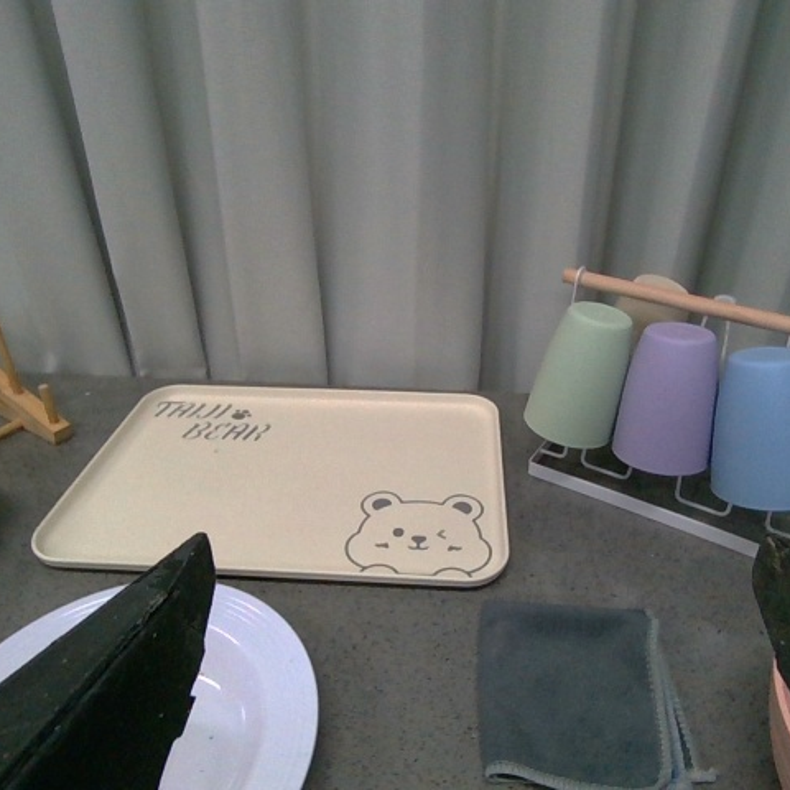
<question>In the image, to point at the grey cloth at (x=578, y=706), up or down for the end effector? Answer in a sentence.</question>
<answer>In the wrist camera frame, the gripper points at the grey cloth at (x=578, y=706) by going down.</answer>
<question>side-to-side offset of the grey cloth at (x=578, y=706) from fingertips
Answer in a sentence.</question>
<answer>The side-to-side move that centers the gripper on the grey cloth at (x=578, y=706) is 3.5 inches to the right.</answer>
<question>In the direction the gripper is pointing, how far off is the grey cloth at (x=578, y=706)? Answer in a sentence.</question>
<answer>The remaining forward travel before the fingers are even with the grey cloth at (x=578, y=706) is 7.0 inches.</answer>
